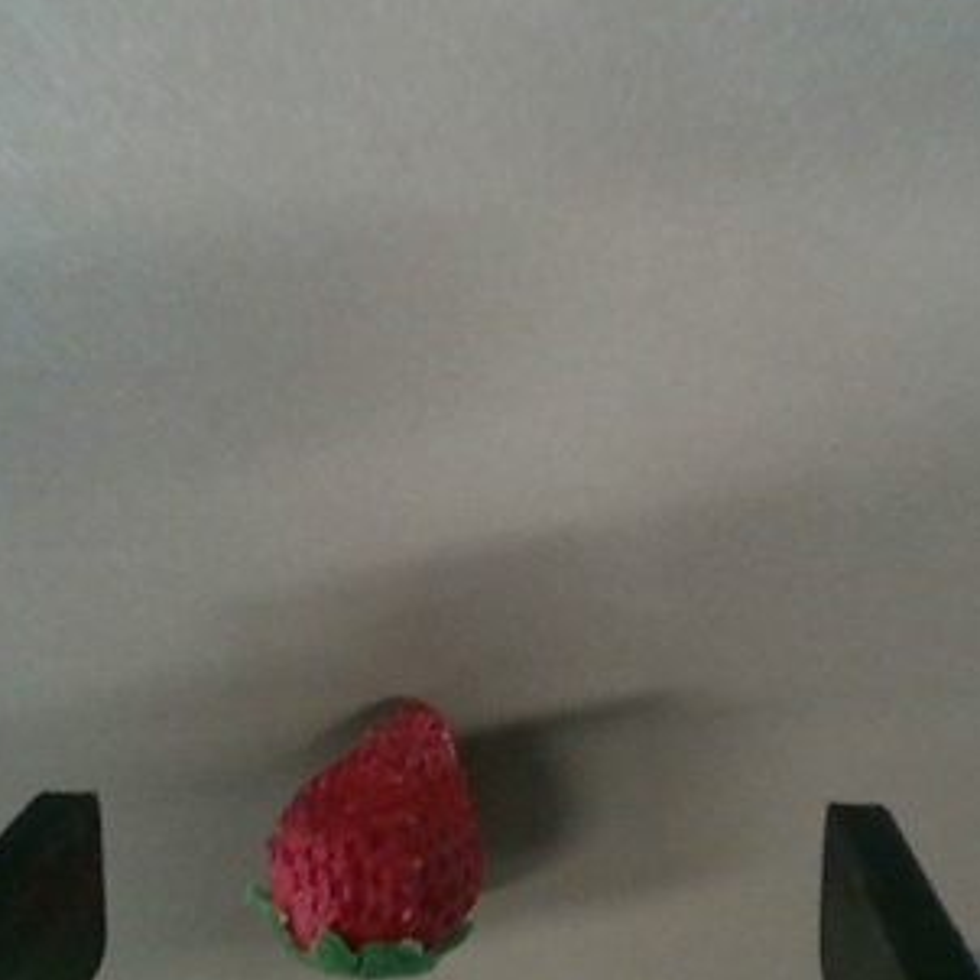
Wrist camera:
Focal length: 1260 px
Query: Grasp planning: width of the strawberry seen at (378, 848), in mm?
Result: 32
